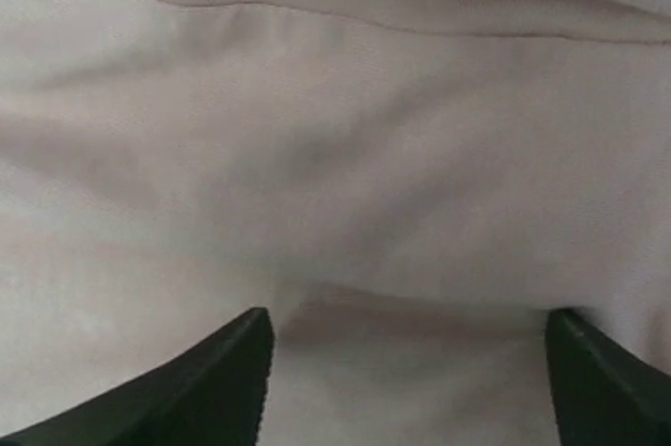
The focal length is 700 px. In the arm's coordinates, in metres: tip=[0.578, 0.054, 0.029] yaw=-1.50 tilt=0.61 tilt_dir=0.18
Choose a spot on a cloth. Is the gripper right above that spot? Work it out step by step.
Cloth: at (406, 75)
Spot straight below the gripper: (408, 314)
Error right in the picture ~ 0.000 m
Error up in the picture ~ 0.051 m
Picture right, in the arm's axes = (cos(yaw), sin(yaw)) = (cos(-1.50), sin(-1.50)) = (0.071, -0.997)
Picture up, in the arm's axes = (-sin(yaw), cos(yaw)) = (0.997, 0.071)
Move = error right * picture right + error up * picture up = 0.000 * (0.071, -0.997) + 0.051 * (0.997, 0.071) = (0.051, 0.004) m
Target = tip + move = (0.578, 0.054) + (0.051, 0.004) = (0.629, 0.058) m
Distance to move = sqrt(0.051**2 + 0.004**2) = 0.051 m
Lined up (within 0.02 m)? 0.051 >= 0.02, so no
